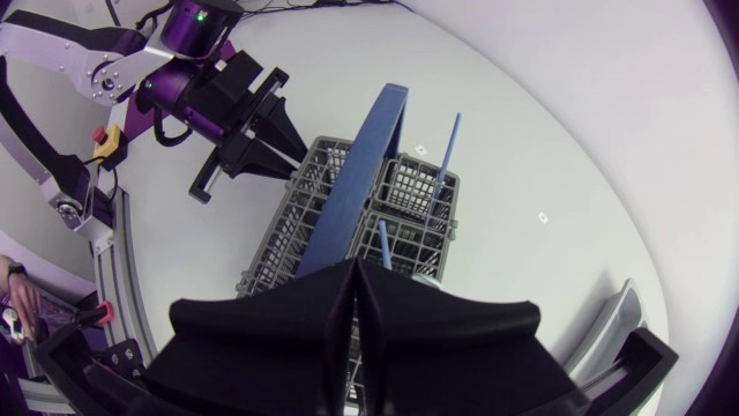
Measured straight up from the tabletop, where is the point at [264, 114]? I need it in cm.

15.2 centimeters

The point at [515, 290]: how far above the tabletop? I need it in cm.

0.0 centimeters

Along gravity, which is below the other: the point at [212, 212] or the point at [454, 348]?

the point at [212, 212]

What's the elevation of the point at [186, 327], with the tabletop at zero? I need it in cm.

27.7 centimeters

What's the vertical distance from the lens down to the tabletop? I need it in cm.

32.1 centimeters

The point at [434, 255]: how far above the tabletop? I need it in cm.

12.6 centimeters

